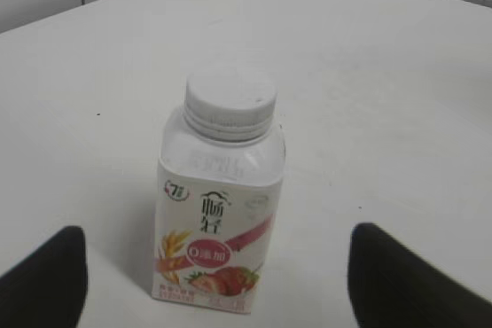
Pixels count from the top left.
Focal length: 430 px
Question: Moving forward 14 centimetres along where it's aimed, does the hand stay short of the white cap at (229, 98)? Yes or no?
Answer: No

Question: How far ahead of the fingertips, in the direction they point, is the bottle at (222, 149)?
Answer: The bottle at (222, 149) is 65 millimetres ahead.

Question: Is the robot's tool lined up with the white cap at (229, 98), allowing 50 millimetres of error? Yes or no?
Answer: Yes

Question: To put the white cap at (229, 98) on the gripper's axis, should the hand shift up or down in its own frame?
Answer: It's up.

